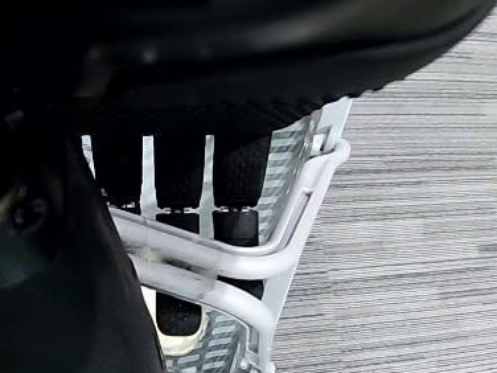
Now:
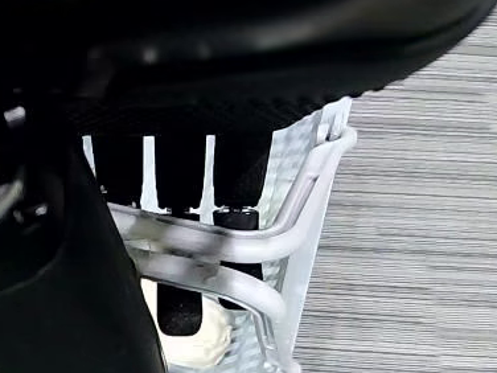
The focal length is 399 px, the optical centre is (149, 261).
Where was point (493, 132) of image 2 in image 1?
hidden
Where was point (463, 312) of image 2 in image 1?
[331, 232]
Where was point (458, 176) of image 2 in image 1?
hidden
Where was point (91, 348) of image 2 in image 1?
on the gripper
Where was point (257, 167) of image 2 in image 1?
on the gripper
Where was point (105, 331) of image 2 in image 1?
on the gripper
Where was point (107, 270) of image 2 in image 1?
on the gripper
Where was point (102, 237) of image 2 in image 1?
on the gripper
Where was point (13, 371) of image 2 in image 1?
on the gripper
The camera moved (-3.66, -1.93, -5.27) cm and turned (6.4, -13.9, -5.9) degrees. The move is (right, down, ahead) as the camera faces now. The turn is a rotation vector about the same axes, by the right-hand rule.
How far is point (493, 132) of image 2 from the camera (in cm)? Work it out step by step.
Same point in image 1: hidden, so can't triangulate
Estimated depth ≈ 68.6 cm
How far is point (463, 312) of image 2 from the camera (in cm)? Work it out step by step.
Same point in image 1: (331, 232)
Lens distortion: small
Without the rotation = (331, 232) rotated by (-6.4, 13.9, 5.9) degrees = (466, 303)
Disparity in y = 303 - 312 = -9 px, too small to triangulate
Estimated depth ≈ 61.0 cm
